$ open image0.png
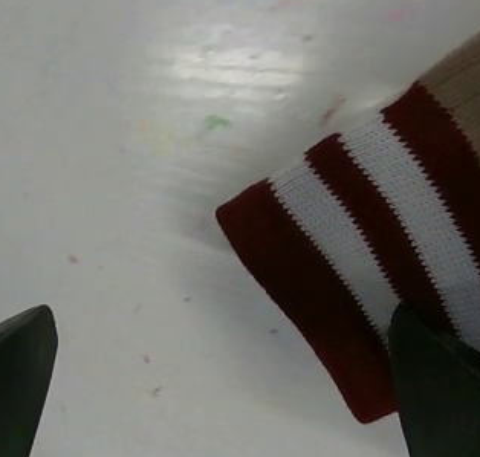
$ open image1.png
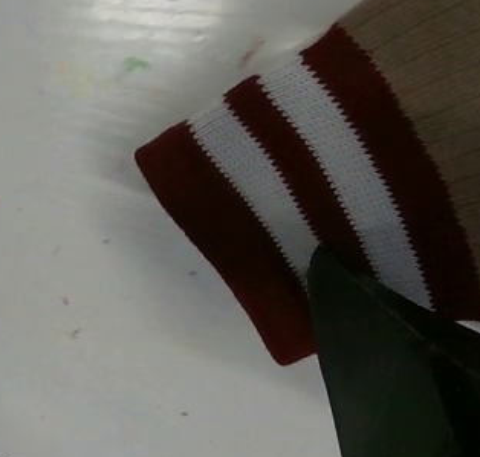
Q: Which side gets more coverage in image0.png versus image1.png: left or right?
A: Left
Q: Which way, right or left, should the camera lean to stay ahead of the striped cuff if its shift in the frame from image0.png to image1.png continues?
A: Left
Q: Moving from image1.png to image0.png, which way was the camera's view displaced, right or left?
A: Left
